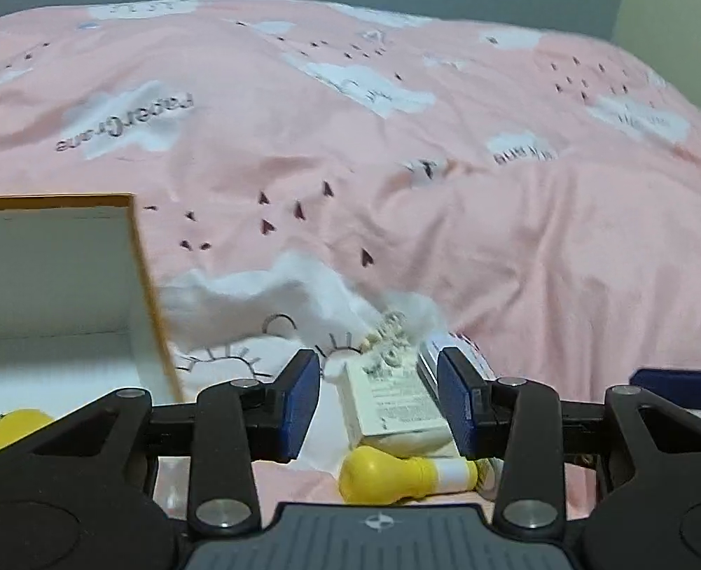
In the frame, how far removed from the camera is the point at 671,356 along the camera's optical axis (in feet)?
0.946

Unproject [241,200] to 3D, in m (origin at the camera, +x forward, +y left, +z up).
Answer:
(0.495, 0.106, 0.080)

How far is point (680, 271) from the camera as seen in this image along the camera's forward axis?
1.054 feet

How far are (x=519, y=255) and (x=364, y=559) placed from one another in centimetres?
35.6

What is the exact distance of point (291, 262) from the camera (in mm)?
373

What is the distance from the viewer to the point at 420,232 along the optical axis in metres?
0.401

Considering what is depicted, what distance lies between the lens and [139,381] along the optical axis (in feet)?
1.036

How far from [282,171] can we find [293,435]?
429 millimetres

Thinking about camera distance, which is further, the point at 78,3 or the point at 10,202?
the point at 78,3

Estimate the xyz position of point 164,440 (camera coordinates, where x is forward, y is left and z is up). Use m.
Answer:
(0.096, 0.037, -0.031)

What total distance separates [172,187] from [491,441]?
1.523 feet

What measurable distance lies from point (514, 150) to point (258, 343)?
1.539 ft

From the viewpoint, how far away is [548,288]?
0.368 metres

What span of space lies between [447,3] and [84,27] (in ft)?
5.506

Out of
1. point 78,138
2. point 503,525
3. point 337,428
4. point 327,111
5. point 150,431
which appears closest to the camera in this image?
point 503,525

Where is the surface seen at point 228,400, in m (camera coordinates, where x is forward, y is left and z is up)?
(0.102, 0.025, -0.024)

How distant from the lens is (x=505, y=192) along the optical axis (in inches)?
16.23

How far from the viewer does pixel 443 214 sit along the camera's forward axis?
0.408 meters

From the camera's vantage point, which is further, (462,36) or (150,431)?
(462,36)

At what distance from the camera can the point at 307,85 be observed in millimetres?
608

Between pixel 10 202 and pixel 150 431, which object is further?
pixel 10 202

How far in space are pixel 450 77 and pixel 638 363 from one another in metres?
0.708

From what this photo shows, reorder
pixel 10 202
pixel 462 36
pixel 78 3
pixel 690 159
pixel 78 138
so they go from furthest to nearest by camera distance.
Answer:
pixel 78 3
pixel 462 36
pixel 690 159
pixel 78 138
pixel 10 202
